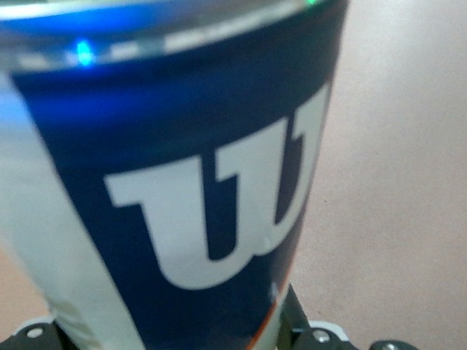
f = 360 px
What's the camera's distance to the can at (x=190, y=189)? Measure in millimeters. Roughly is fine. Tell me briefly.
It's roughly 57mm from the lens.

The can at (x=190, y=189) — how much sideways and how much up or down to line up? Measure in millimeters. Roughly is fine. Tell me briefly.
7mm to the right and 69mm up, then it's aligned.

